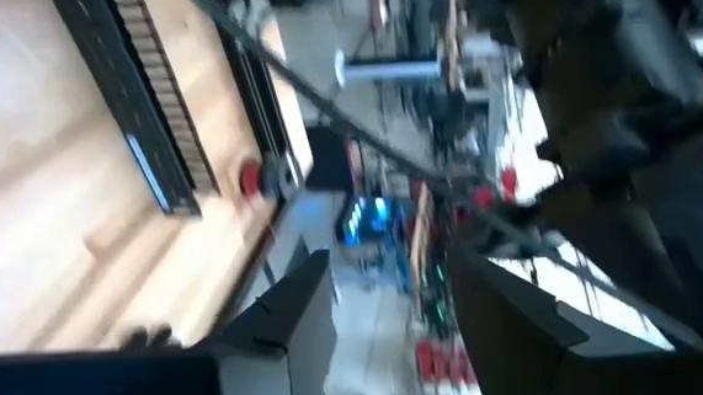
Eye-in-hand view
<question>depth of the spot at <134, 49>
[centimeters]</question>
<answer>~35.5 cm</answer>
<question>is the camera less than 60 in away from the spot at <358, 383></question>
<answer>no</answer>
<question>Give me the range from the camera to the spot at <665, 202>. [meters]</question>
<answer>~0.127 m</answer>
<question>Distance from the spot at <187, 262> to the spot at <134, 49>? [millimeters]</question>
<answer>~252 mm</answer>
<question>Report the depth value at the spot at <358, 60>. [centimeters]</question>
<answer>~413.2 cm</answer>
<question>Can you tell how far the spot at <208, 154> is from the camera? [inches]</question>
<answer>~20.8 in</answer>
